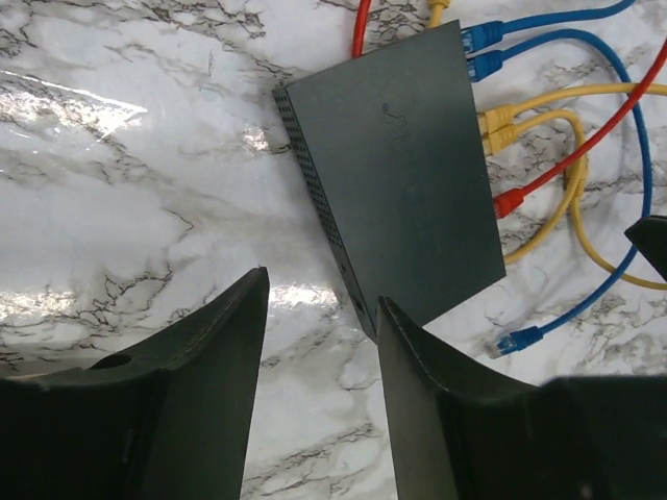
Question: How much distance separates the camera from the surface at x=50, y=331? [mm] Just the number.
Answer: 192

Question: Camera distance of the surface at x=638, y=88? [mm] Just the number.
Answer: 251

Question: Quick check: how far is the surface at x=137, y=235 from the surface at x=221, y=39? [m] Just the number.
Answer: 0.104

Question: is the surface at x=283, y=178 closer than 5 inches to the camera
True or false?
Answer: false

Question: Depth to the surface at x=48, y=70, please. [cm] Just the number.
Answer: 17.1

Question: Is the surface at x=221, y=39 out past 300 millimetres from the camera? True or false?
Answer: false

